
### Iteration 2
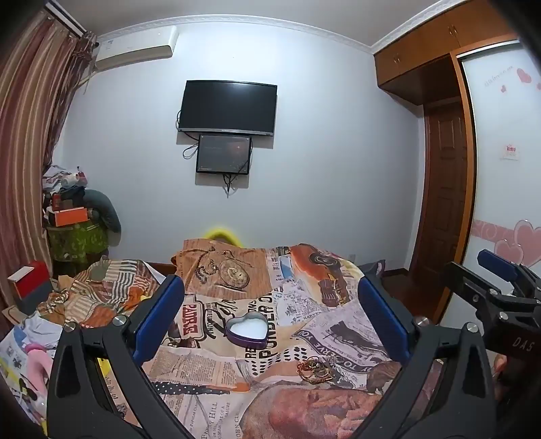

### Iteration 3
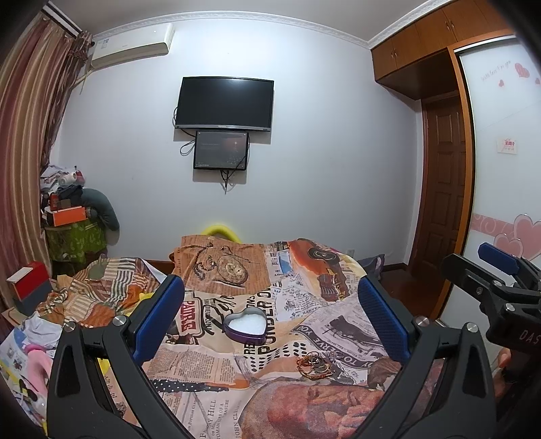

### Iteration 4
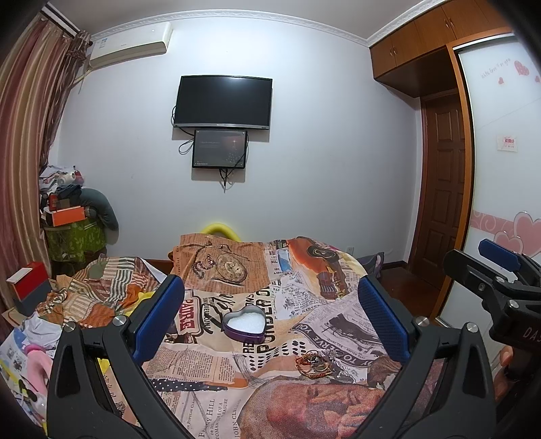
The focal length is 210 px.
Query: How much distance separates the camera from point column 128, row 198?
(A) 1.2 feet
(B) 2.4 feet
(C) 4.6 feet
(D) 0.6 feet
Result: (C) 4.6 feet
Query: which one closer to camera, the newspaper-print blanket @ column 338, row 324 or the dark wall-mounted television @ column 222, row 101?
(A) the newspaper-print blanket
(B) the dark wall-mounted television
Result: (A) the newspaper-print blanket
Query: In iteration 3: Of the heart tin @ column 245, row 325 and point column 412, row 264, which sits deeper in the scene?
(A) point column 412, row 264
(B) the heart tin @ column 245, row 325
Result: (A) point column 412, row 264
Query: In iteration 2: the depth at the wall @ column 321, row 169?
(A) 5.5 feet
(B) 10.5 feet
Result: (A) 5.5 feet
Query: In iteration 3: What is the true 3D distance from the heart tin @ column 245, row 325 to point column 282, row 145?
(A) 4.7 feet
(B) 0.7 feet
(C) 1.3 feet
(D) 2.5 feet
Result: (A) 4.7 feet
